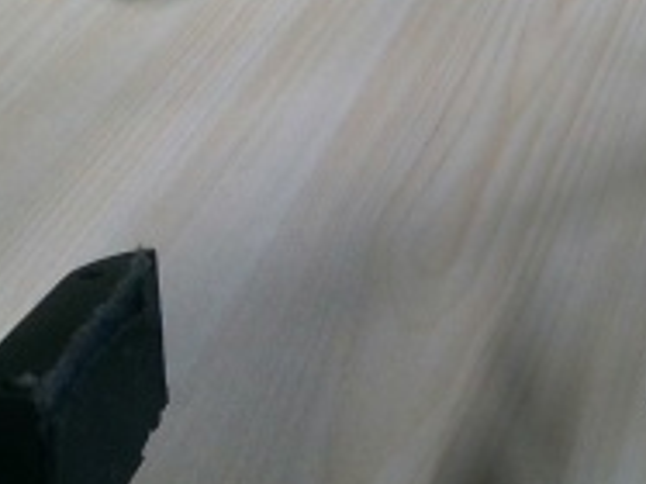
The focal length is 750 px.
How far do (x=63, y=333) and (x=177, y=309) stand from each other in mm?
82

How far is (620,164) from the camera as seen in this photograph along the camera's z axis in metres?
0.181

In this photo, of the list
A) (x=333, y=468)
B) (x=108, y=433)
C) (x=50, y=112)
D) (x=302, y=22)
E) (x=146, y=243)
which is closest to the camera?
(x=108, y=433)

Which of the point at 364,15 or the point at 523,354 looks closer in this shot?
the point at 523,354

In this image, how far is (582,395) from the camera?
0.481 feet

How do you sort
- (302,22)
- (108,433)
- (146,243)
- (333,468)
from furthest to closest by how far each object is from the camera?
(302,22) → (146,243) → (333,468) → (108,433)

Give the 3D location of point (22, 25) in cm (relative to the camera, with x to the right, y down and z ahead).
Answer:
(-8.4, -6.0, 21.2)

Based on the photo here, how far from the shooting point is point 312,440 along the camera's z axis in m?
0.142

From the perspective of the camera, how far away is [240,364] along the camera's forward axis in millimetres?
151

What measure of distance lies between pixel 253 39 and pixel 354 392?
108mm

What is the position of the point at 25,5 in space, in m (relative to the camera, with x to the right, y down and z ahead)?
(-0.085, -0.068, 0.218)

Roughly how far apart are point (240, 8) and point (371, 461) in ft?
0.448

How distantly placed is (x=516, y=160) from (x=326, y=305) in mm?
62

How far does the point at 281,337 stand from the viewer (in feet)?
0.509

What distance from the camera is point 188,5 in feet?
0.713

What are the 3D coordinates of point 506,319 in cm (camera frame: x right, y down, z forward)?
(3.9, 1.6, 15.7)

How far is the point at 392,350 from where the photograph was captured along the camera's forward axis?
6.01 inches

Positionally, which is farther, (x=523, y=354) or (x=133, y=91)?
(x=133, y=91)

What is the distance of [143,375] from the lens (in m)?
0.093

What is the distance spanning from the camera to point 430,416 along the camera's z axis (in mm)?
144

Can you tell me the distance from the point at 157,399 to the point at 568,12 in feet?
0.565

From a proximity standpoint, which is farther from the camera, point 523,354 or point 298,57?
point 298,57

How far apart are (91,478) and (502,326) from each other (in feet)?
0.329
